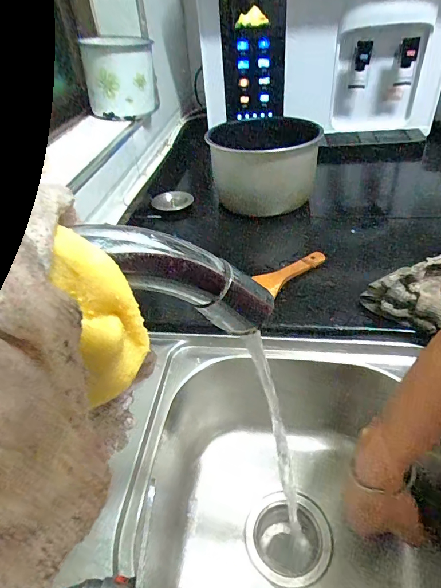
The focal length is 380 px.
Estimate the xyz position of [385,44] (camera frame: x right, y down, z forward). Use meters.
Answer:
(0.380, -0.576, 0.883)

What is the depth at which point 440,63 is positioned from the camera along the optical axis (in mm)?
953

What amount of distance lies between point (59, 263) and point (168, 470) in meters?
0.480

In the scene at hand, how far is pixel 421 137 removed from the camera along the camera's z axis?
3.158 ft

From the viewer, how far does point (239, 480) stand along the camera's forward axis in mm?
548

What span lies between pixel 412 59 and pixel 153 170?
0.617 metres

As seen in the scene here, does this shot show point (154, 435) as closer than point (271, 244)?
Yes

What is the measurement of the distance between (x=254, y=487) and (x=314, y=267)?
13.04 inches

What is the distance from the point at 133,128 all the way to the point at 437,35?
27.92 inches

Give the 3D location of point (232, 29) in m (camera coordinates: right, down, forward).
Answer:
(0.028, -0.599, 0.867)

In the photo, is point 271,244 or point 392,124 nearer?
point 271,244

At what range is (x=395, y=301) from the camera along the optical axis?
473 mm

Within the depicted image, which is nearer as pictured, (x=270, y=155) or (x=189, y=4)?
(x=270, y=155)

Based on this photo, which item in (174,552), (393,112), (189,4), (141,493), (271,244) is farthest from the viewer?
(393,112)

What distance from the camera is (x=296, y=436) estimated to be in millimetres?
563

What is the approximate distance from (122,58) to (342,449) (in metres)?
0.736

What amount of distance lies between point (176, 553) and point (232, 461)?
0.138 m

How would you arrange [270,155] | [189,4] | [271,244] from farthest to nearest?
[189,4] → [271,244] → [270,155]

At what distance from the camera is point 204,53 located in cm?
90.9

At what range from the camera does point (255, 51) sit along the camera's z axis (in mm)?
891

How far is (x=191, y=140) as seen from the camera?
104.3cm

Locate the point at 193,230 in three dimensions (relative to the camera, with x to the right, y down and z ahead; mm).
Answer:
(-55, -129, 771)

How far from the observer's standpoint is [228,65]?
912mm
